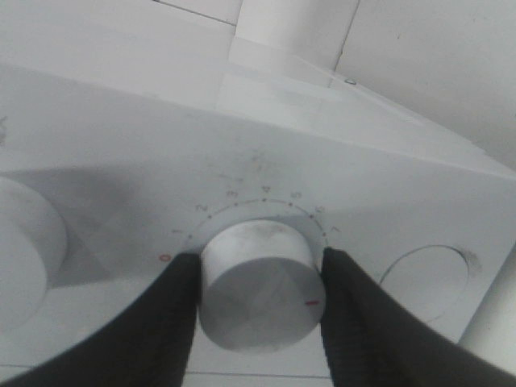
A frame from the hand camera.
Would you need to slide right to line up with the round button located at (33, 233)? no
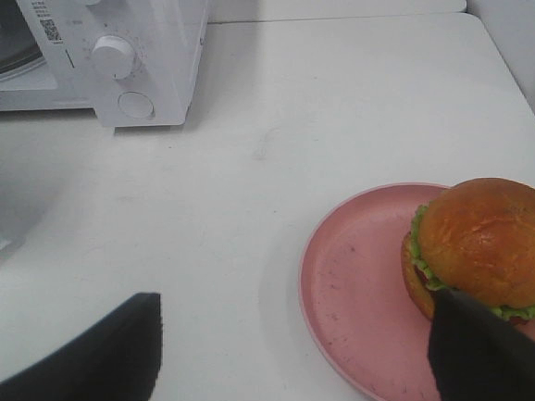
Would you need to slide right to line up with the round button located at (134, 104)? no
